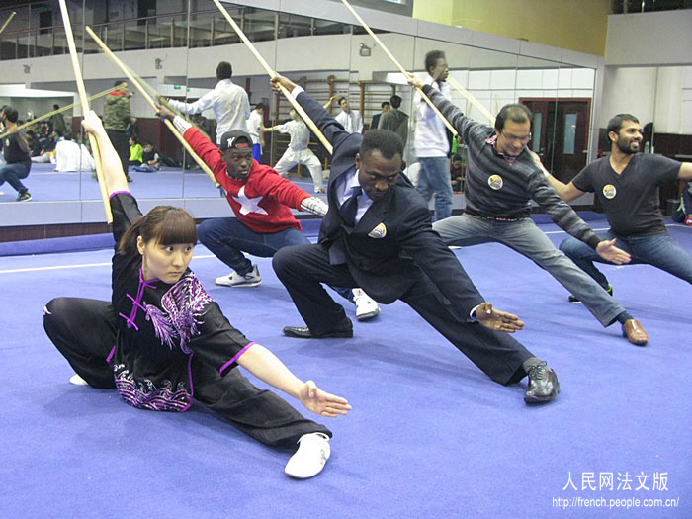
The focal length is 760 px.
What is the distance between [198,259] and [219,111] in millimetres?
2143

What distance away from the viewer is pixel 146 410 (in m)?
2.80

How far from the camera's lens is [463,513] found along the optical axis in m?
2.13

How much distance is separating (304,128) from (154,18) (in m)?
1.94

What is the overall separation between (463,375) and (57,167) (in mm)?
4821

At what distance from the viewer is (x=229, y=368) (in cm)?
241

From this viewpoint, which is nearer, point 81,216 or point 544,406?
point 544,406

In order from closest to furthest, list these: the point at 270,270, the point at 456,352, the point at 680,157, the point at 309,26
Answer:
the point at 456,352
the point at 270,270
the point at 309,26
the point at 680,157

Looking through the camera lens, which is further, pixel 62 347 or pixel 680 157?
pixel 680 157

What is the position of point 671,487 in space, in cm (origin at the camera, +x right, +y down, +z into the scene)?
(100, 70, 232)

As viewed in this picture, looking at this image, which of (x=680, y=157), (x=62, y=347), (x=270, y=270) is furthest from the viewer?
(x=680, y=157)

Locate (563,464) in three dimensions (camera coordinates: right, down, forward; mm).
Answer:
(720, 676, 2500)

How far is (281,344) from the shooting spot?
3771mm

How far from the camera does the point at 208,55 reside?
7684 millimetres

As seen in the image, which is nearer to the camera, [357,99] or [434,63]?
[434,63]

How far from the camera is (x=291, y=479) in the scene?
2.30m

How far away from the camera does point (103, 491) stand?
2172mm

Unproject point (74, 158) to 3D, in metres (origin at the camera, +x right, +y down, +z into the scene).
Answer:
(-2.45, -0.91, 6.84)

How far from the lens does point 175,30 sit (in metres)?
7.47

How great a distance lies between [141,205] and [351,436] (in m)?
5.11

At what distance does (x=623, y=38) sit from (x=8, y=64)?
31.5ft

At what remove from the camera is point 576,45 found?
12367 millimetres

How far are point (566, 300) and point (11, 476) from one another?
3.83 metres
